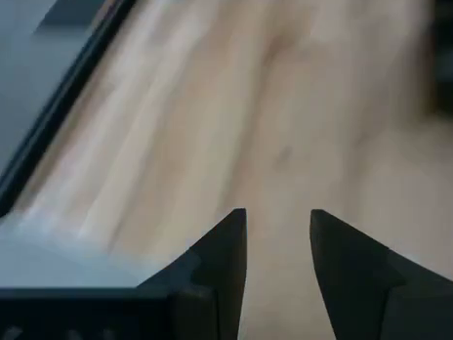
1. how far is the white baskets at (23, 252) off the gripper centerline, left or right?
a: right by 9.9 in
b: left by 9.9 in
b
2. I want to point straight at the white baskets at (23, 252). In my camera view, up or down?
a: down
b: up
a
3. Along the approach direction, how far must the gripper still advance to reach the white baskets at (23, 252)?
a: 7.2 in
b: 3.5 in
a
